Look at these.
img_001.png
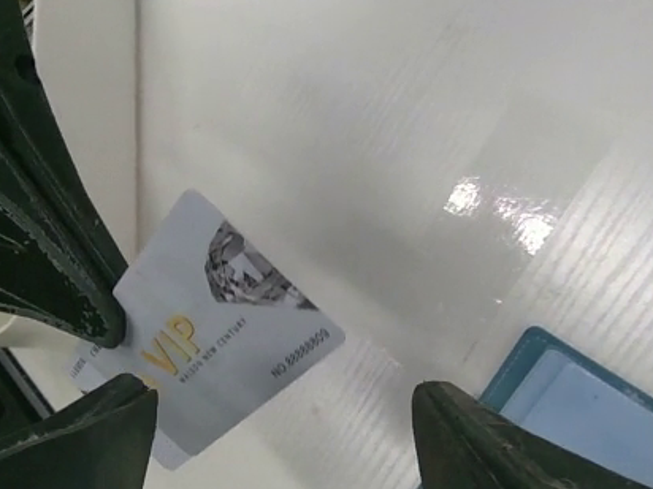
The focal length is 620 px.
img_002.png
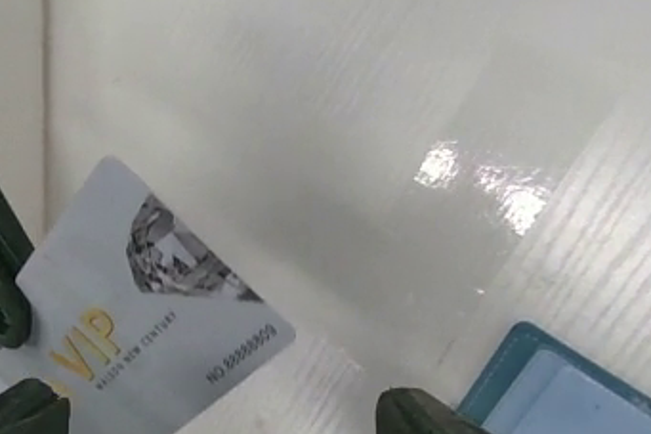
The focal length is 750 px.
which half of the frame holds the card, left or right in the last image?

Left

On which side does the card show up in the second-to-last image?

Left

